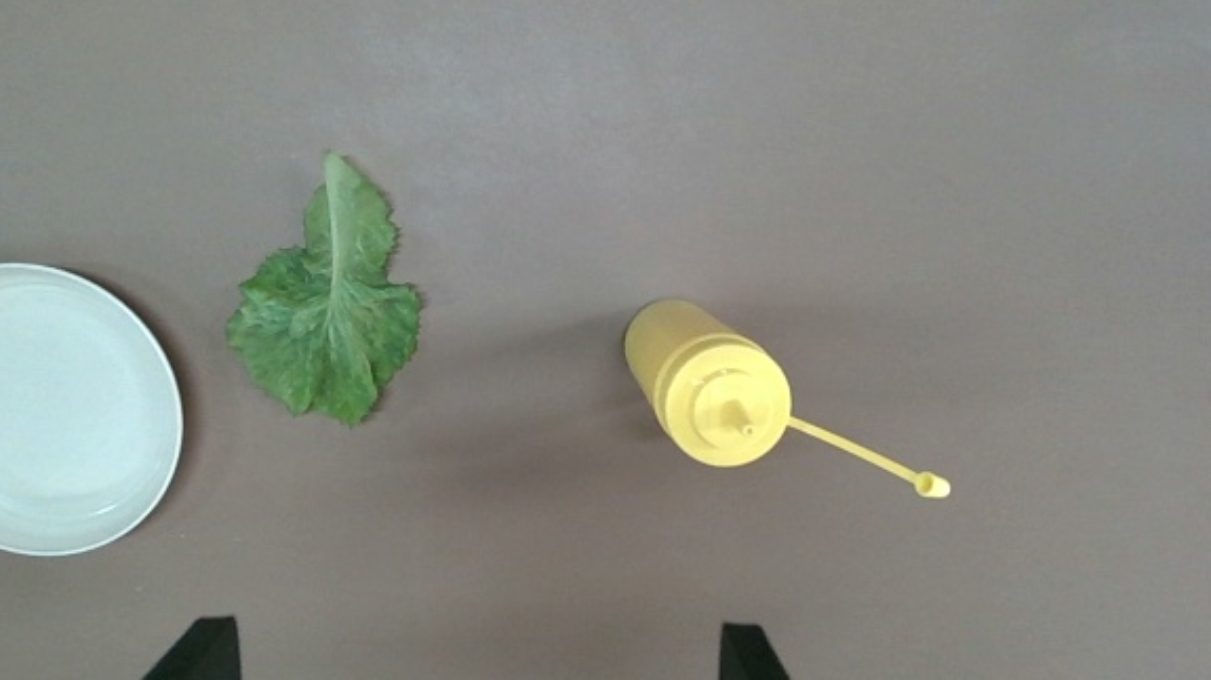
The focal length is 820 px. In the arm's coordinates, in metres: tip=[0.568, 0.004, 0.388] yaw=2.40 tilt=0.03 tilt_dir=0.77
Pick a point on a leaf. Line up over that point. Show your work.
Leaf: pixel (323, 331)
Spot straight below the gripper: (521, 347)
Offset right in the image ≈ -0.129 m
Offset up in the image ≈ 0.015 m
Image right, in the arm's axes = (cos(yaw), sin(yaw)) = (cos(2.40), sin(2.40)) = (-0.737, 0.675)
Image up, in the arm's axes = (-sin(yaw), cos(yaw)) = (-0.675, -0.737)
Move = offset right * image right + offset up * image up = -0.129 * (-0.737, 0.675) + 0.015 * (-0.675, -0.737) = (0.085, -0.098) m
New position = tip + move = (0.568, 0.004) + (0.085, -0.098) = (0.653, -0.094) m
Length of the move = sqrt(0.085^2 + (-0.098)^2) = 0.130 m
Lined up before moving (within 0.02 m)? 0.130 >= 0.02, so no
